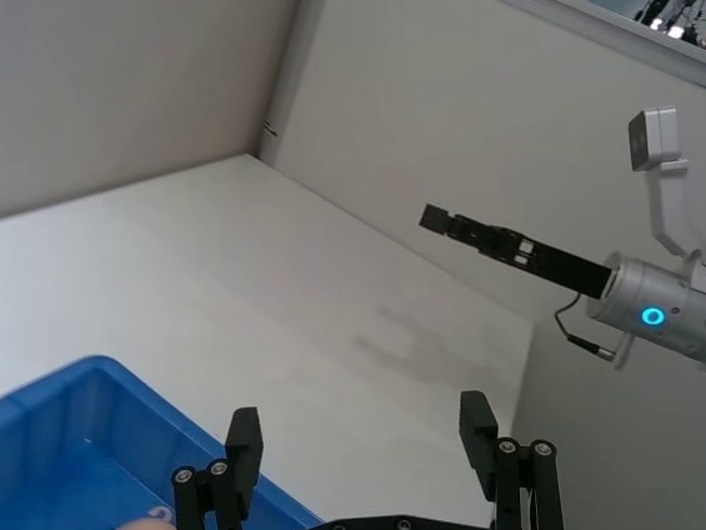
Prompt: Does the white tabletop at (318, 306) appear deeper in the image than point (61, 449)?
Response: yes

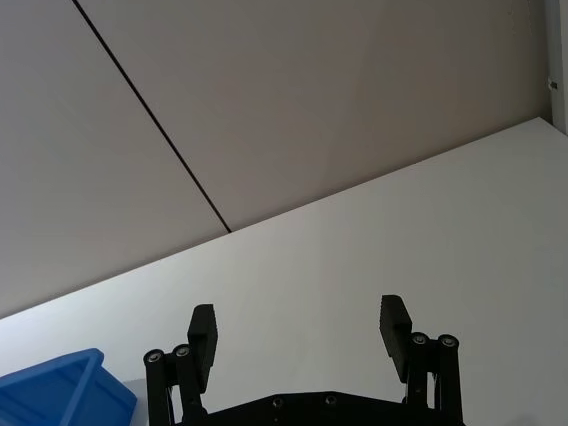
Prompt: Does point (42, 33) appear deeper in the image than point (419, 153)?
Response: no

